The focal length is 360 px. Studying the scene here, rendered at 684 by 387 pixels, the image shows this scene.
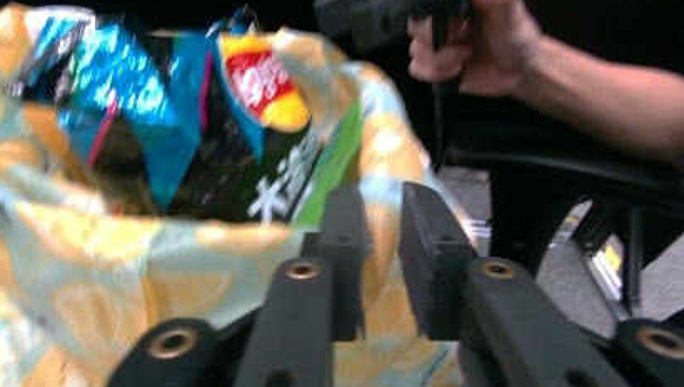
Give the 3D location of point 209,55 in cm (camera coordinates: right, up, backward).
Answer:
(-5.4, 5.6, -14.6)

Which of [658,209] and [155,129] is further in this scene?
[658,209]

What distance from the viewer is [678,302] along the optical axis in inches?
44.47

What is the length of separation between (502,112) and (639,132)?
0.127 metres

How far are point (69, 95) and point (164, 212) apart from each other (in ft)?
0.163

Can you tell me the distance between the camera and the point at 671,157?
355mm

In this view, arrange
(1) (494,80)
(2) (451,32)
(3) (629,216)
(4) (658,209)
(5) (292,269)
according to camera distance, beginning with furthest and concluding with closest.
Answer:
(3) (629,216) → (4) (658,209) → (1) (494,80) → (2) (451,32) → (5) (292,269)

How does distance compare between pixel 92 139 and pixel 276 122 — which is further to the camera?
pixel 276 122

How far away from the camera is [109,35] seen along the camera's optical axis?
0.122 m

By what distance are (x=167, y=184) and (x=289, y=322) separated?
0.330 ft

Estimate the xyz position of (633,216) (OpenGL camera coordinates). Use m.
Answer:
(0.877, -0.068, -1.072)

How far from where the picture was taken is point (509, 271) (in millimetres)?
69

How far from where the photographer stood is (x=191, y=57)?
14.0 cm

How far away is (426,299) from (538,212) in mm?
382

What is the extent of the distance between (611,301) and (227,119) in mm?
1362

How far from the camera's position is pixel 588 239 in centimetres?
127.1

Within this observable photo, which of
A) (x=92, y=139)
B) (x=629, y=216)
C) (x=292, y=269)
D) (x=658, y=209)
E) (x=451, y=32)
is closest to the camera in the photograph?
(x=292, y=269)

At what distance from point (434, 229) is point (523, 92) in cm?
30.7

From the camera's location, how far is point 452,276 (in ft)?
0.247

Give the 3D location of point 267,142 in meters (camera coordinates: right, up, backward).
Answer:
(-0.033, 0.022, -0.160)

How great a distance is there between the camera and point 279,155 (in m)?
0.166

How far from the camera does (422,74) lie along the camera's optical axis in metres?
0.301

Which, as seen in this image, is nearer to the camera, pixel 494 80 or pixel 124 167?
pixel 124 167
